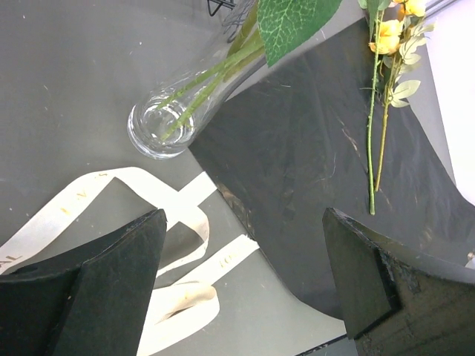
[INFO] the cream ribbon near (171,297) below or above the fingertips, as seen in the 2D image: below
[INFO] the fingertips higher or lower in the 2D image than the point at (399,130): lower
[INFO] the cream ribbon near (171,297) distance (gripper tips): 18 cm
